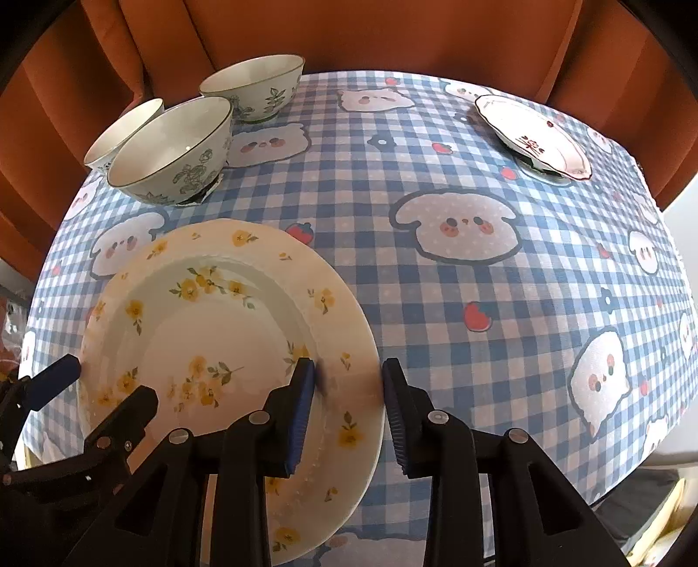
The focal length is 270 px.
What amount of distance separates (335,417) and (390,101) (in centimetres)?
36.2

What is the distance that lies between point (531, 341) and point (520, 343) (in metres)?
0.011

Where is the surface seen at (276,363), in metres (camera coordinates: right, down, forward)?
(-0.037, 0.034, 0.136)

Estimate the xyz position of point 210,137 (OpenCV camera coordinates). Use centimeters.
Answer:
(-9.7, -11.5, 14.8)

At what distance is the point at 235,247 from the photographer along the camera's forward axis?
14.1cm

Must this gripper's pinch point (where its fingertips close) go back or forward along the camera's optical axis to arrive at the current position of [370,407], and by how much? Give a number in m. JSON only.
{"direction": "back", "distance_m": 0.026}

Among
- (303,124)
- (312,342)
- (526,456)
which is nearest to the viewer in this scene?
(526,456)

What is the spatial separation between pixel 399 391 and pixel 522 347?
0.419ft

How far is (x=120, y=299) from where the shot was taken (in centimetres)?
13.1

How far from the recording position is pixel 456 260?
7.36 inches

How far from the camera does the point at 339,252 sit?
7.46 inches

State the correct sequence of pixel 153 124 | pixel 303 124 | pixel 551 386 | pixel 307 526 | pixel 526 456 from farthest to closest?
pixel 303 124 → pixel 153 124 → pixel 551 386 → pixel 307 526 → pixel 526 456

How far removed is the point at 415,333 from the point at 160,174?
20.5cm

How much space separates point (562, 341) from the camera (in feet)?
0.528

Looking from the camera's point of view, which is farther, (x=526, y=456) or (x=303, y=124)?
(x=303, y=124)

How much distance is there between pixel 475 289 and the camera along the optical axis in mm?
178

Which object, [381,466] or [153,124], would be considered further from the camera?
[153,124]

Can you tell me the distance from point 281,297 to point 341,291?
0.031 m

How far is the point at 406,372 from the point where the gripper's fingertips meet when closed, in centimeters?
4.6

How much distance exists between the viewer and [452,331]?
0.547 ft

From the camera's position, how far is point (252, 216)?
203 mm

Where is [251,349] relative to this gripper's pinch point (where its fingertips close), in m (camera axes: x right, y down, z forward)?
(-0.054, -0.009, 0.012)

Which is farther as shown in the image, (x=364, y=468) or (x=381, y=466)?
(x=381, y=466)

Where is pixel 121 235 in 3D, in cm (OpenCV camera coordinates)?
(-24.2, -6.8, 20.5)

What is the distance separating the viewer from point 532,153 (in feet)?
0.787

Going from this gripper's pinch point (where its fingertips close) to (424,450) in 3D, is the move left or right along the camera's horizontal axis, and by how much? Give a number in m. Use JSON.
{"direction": "right", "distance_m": 0.022}

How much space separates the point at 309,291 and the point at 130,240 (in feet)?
0.721
